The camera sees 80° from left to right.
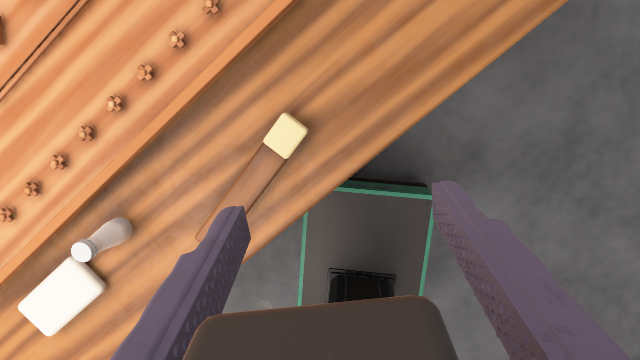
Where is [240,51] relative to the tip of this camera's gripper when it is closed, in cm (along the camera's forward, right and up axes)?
(41.2, -12.9, 20.9)

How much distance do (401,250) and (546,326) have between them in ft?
3.704

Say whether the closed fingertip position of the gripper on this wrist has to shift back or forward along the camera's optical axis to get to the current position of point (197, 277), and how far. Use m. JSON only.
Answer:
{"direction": "back", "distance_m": 0.049}

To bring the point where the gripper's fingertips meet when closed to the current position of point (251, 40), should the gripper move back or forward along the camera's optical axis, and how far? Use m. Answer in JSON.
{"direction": "forward", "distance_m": 0.407}

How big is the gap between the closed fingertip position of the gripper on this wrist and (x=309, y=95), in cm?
48.0

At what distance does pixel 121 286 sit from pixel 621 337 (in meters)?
1.723

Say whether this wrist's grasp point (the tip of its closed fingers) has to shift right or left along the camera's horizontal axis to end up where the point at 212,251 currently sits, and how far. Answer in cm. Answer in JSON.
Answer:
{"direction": "left", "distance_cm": 4.5}

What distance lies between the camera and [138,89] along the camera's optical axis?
2.006 ft

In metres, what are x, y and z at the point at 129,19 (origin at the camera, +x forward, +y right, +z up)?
(0.588, -0.293, 0.247)

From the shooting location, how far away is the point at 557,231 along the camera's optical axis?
4.501 feet

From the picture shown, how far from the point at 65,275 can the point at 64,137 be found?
25.8 centimetres

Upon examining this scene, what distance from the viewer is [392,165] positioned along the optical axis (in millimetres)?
1363

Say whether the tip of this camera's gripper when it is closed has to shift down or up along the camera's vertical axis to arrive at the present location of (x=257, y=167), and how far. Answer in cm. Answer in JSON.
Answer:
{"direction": "up", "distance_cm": 3.5}

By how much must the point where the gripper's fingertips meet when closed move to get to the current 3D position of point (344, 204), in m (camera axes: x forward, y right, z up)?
(0.989, 0.066, -0.060)

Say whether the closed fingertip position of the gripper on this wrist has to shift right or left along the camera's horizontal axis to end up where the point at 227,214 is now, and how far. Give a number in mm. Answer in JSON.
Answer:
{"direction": "left", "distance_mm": 46}

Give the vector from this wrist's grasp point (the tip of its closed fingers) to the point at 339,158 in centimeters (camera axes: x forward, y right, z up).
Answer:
(47.5, 2.5, 5.0)

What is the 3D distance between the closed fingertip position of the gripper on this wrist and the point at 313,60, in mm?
488

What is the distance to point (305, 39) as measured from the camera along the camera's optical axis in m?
0.604

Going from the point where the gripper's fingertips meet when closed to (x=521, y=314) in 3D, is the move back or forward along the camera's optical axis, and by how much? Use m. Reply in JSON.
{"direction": "back", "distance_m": 0.082}

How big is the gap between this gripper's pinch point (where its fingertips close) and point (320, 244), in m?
1.041
